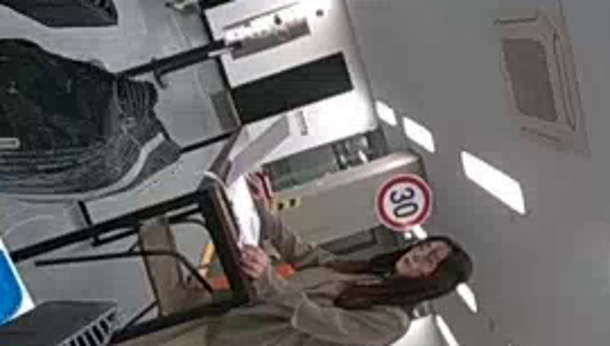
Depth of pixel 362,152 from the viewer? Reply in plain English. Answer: The estimated depth of pixel 362,152 from the camera is 7.53 m.
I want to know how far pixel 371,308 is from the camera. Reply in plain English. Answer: Measured from the camera, pixel 371,308 is 1.58 m away.
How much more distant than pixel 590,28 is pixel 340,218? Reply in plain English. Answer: In this image, pixel 340,218 is behind pixel 590,28 by roughly 3.75 m.
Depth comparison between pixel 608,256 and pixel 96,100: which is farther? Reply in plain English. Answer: When pixel 608,256 and pixel 96,100 are compared by camera distance, the farther is pixel 608,256.
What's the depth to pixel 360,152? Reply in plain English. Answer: Pixel 360,152 appears at a camera distance of 7.52 m.
